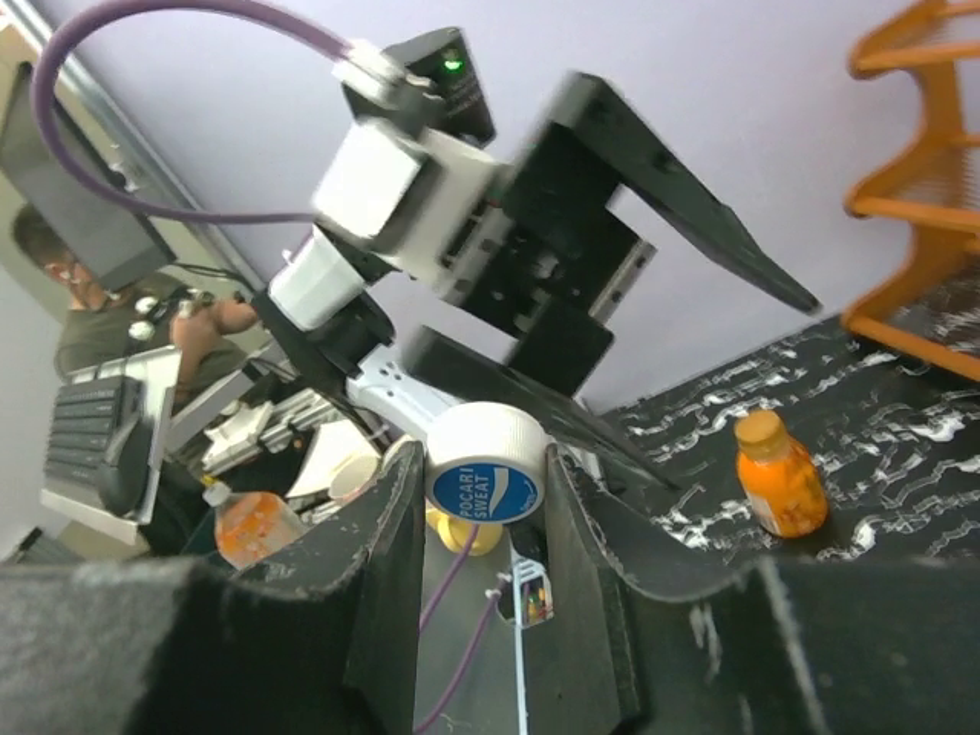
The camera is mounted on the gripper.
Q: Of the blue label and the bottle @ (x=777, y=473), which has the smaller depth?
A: The blue label is closer.
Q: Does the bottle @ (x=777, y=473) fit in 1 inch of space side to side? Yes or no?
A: No.
